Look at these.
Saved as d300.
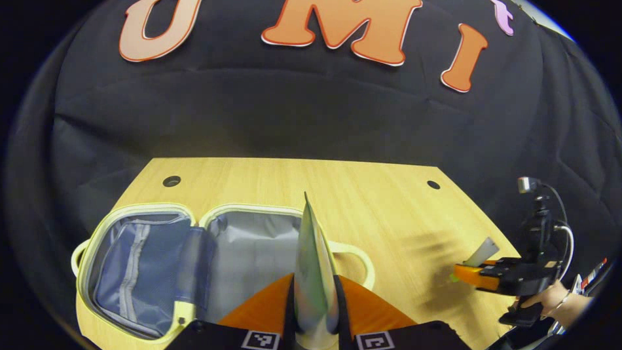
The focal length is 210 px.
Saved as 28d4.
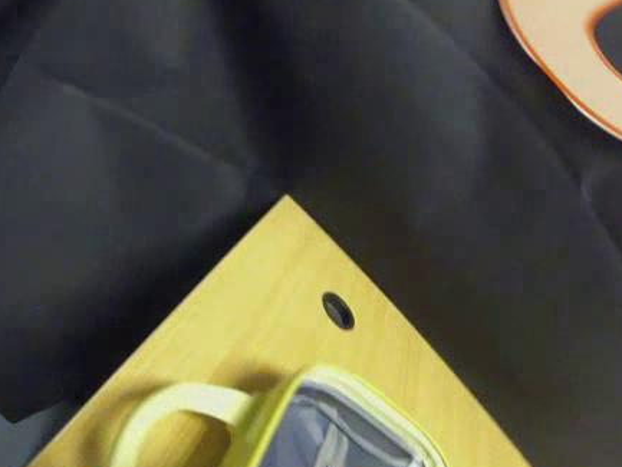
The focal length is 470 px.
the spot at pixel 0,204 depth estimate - 20 inches
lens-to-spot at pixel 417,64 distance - 19 inches
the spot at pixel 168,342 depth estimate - 13 inches
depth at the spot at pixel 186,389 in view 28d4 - 10 inches
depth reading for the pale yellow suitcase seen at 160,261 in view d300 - 10 inches
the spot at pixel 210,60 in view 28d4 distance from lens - 21 inches
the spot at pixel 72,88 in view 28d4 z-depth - 19 inches
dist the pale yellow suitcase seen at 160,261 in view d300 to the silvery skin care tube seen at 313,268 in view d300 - 13 inches
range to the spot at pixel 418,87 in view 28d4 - 20 inches
